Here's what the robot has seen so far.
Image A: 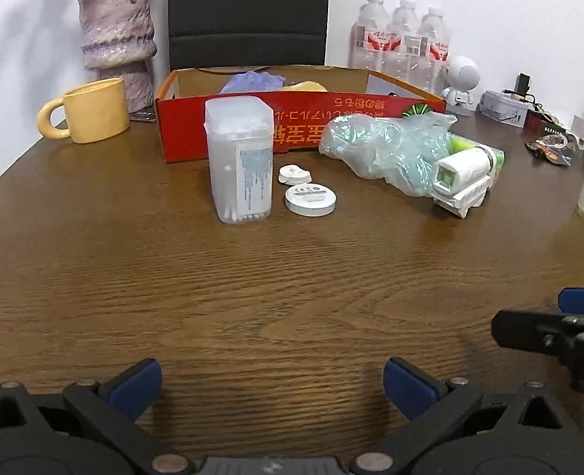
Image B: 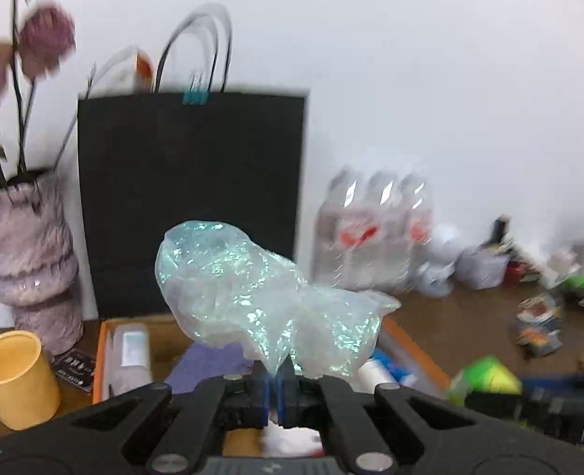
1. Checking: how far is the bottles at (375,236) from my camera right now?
About 560 mm
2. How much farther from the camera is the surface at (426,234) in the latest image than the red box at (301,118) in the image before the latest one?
244 mm
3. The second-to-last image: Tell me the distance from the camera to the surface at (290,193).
About 279 mm
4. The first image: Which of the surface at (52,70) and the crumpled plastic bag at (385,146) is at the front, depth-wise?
The crumpled plastic bag at (385,146)
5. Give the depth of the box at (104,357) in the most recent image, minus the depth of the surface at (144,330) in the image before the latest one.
138 mm
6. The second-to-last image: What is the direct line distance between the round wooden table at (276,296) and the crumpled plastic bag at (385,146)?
About 182 mm
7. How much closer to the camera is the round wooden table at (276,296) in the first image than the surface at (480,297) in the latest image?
435 mm
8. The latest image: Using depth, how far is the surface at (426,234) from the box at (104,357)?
About 533 mm
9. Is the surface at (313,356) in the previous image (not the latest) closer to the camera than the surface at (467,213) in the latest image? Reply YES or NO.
YES
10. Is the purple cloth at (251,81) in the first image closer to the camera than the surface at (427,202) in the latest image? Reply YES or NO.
YES
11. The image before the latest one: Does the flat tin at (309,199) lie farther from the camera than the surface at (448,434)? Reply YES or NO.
YES
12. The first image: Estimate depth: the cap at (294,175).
About 309 mm
